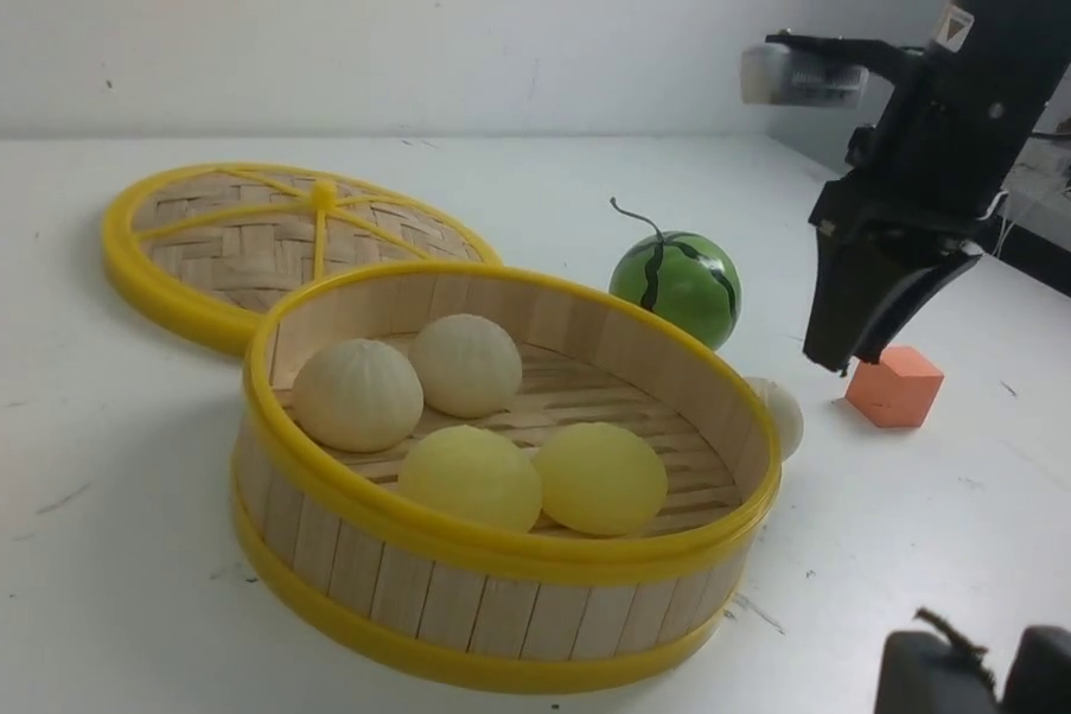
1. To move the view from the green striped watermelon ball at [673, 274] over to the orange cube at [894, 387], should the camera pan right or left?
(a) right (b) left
a
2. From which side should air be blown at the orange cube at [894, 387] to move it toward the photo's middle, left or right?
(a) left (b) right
b
